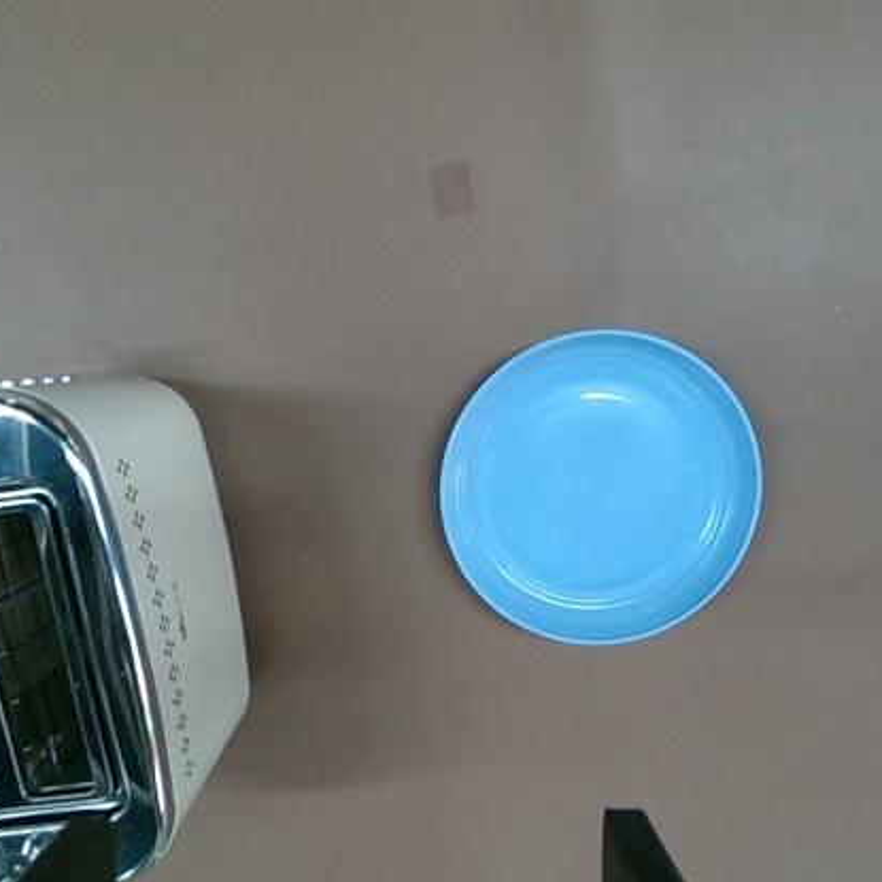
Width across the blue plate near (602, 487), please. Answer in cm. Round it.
20 centimetres

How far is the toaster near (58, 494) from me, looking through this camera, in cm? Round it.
36 centimetres

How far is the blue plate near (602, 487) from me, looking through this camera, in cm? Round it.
53 centimetres

